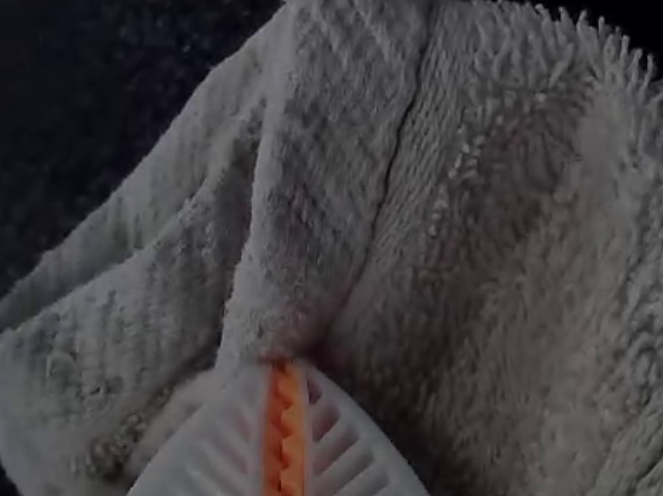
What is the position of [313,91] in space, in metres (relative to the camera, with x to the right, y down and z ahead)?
(-0.002, -0.022, 0.132)

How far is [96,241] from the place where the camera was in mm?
169

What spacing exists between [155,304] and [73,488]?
0.119 feet

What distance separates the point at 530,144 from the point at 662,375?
0.125ft

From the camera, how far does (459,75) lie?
0.428 ft

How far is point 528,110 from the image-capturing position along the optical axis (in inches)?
5.02

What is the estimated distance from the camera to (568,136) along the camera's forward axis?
4.96 inches

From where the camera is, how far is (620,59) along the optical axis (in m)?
0.12

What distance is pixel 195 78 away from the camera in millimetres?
206

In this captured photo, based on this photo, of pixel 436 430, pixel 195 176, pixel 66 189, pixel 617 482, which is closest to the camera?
pixel 617 482

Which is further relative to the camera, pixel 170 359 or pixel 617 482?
pixel 170 359

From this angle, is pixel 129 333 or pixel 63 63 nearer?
pixel 129 333

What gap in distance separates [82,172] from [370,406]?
0.12 metres

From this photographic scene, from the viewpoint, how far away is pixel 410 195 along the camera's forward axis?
132 mm

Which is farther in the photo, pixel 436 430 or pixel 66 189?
pixel 66 189

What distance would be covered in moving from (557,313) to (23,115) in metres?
0.18

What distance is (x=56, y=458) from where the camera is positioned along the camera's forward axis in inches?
6.21

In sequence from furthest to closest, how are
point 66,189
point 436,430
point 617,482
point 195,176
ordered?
point 66,189, point 195,176, point 436,430, point 617,482

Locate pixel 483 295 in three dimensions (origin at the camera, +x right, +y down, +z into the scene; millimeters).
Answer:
(21, 7, 131)

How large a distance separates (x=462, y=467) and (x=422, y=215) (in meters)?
0.04

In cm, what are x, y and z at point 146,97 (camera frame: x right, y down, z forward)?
(-4.2, -3.4, 21.6)

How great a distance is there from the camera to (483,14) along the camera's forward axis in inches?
5.20
